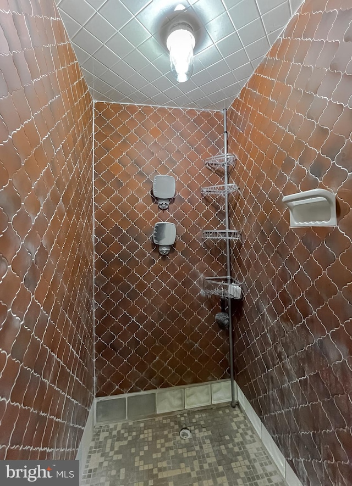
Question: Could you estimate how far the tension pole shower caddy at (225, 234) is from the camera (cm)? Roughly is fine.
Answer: Roughly 205 cm.

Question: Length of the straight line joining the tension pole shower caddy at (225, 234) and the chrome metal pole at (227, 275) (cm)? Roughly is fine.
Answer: Looks like 33 cm.

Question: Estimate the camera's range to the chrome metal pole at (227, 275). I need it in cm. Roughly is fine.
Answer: Estimated at 204 cm.

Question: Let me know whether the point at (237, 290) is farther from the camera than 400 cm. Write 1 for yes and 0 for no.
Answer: 0

